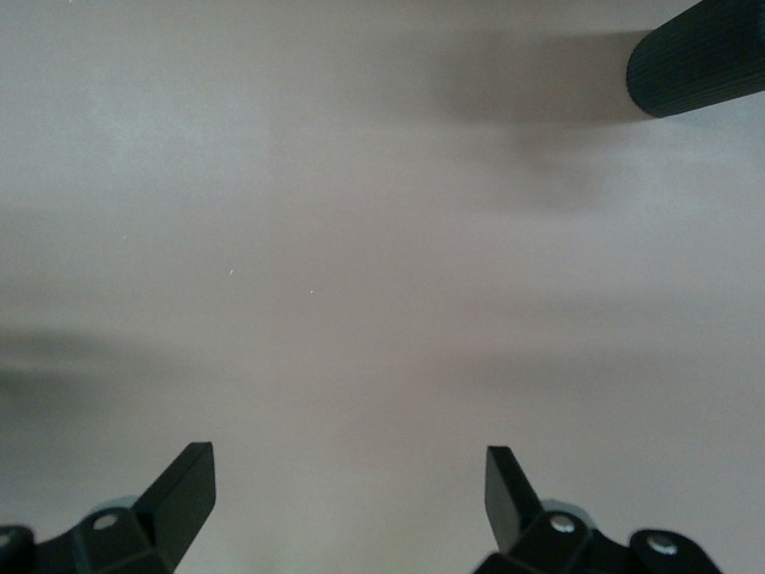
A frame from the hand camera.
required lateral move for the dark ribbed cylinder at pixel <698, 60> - Right.
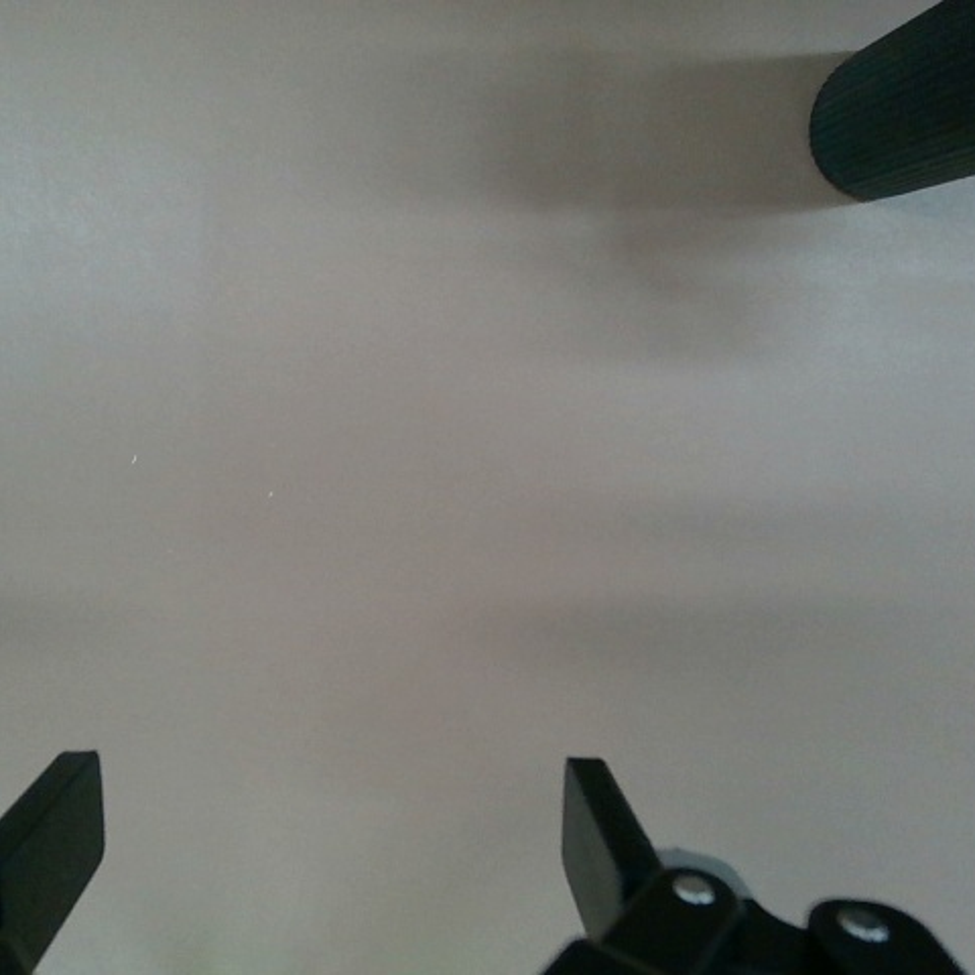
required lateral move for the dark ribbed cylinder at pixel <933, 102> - Right.
